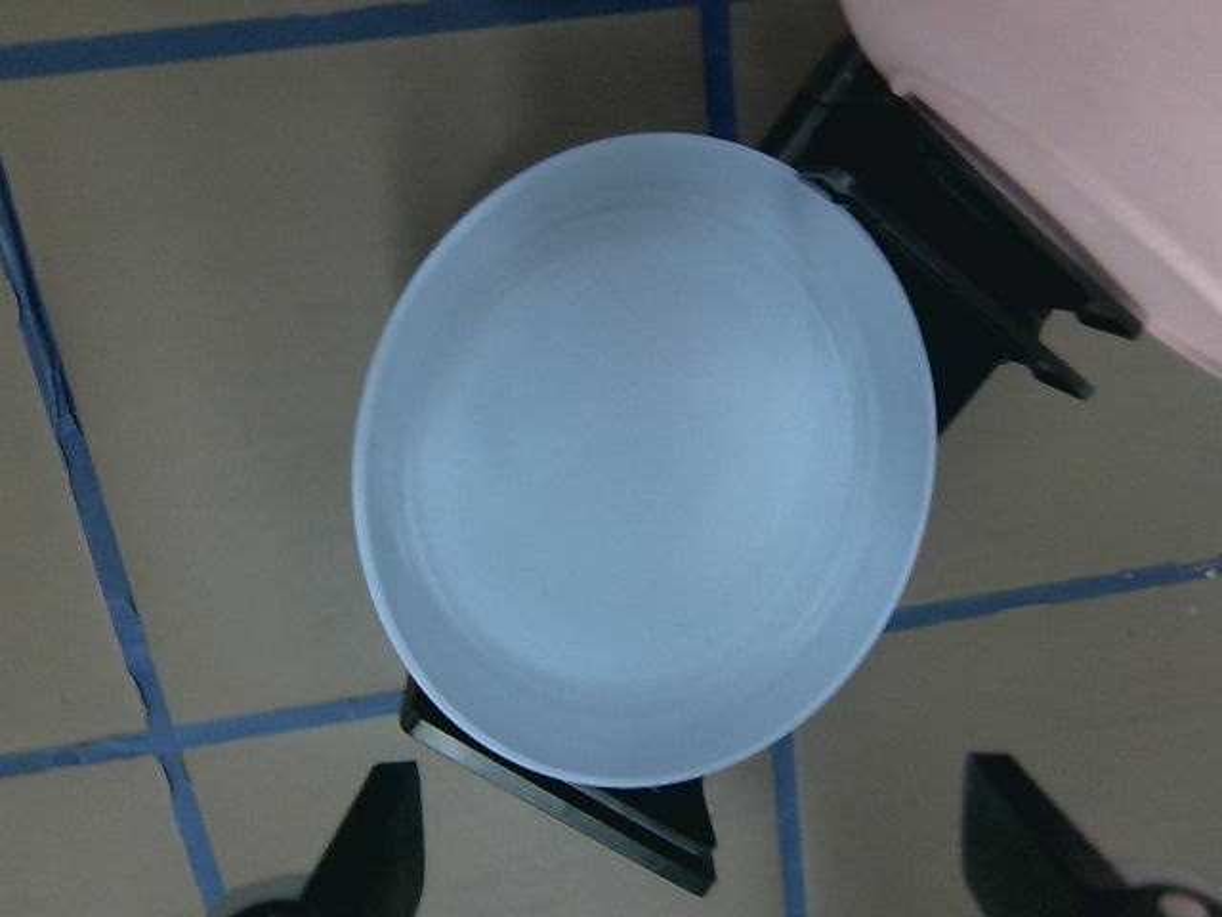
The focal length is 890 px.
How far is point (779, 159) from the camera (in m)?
0.285
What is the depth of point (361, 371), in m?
0.309
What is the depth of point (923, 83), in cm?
22.1
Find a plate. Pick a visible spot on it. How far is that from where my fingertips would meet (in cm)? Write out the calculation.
Where the fingertips would meet: at (684, 779), depth ≈ 16.0 cm
Plate: at (642, 463), depth ≈ 31.3 cm
Ahead = object depth - fingertip depth = 31.3 - 16.0 = 15.3 cm
Right of the fingertips ≈ -0.3 cm
Down from the fingertips ≈ -5.7 cm
Straight-line distance = √(ahead² + right² + down²) = √(15.3² + (-0.3)² + (-5.7)²) = 16.3 cm
